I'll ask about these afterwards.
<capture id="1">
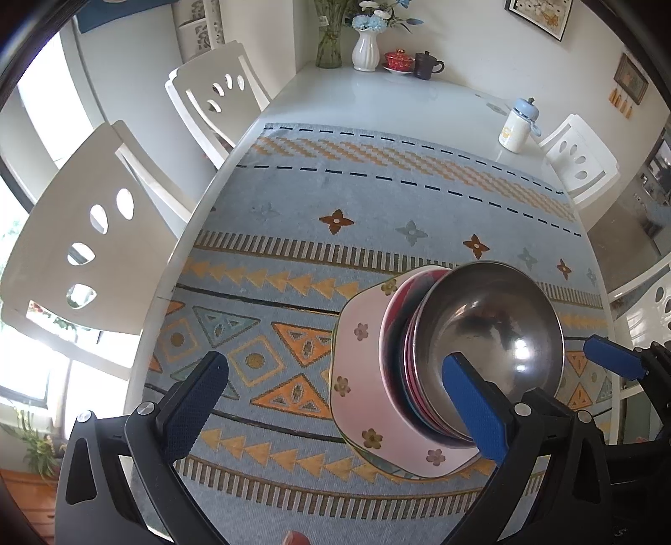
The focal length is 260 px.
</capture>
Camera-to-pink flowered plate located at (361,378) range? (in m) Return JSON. {"estimate_m": 0.195}
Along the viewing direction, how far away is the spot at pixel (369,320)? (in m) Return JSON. {"estimate_m": 0.217}
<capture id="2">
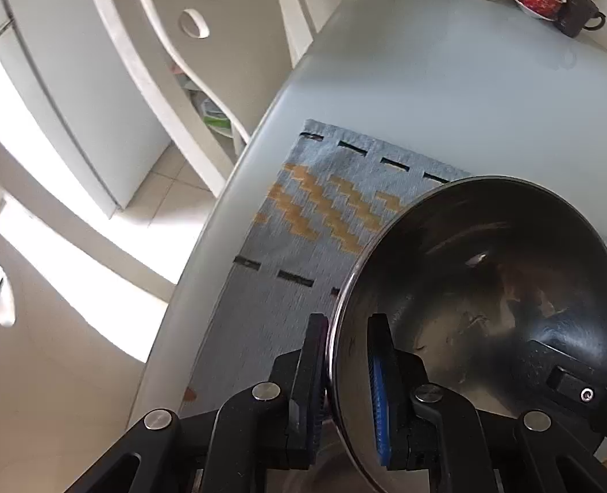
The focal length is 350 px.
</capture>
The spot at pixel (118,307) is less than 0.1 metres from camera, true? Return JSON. {"estimate": false}
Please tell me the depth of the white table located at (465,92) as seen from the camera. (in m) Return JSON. {"estimate_m": 0.341}
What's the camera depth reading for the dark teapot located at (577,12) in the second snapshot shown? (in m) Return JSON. {"estimate_m": 0.412}
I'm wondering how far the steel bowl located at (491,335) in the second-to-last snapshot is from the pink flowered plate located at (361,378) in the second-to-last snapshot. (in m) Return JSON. {"estimate_m": 0.106}
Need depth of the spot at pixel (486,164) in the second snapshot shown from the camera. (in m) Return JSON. {"estimate_m": 0.301}
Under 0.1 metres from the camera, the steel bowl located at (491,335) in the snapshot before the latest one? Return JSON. {"estimate": false}
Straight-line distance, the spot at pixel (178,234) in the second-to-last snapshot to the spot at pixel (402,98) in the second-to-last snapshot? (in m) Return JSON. {"estimate_m": 0.635}
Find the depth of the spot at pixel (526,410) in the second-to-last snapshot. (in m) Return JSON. {"estimate_m": 0.060}
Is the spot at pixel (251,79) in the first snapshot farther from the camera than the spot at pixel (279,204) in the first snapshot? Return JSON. {"estimate": true}
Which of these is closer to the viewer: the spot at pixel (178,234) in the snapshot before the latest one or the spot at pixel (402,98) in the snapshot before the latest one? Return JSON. {"estimate": "spot at pixel (178,234) in the snapshot before the latest one"}
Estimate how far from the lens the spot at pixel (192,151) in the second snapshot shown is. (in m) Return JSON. {"estimate_m": 0.387}
